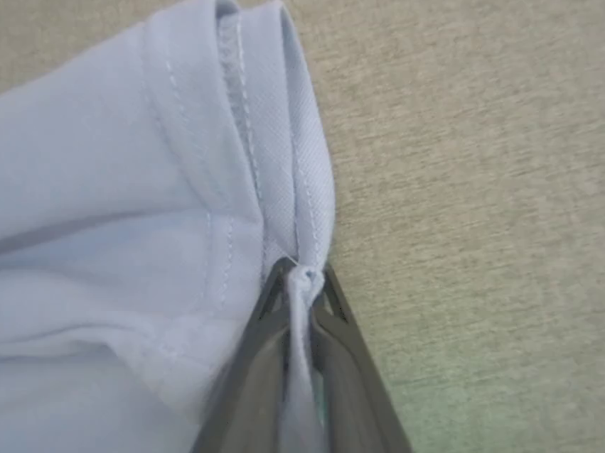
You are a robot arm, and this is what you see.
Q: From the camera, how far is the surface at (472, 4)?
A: ~4.4 inches.
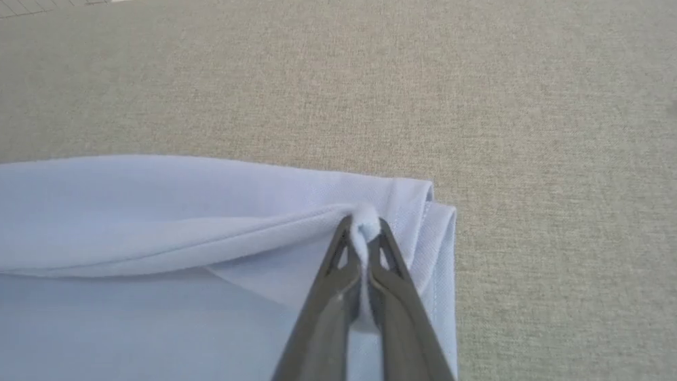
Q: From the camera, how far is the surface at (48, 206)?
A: ~6.6 inches.
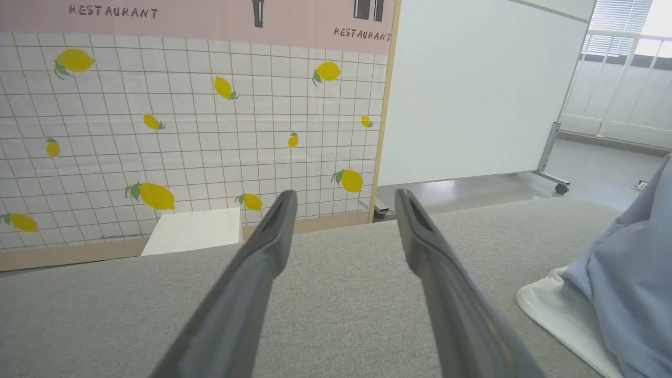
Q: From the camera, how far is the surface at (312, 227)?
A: ~36.7 inches.
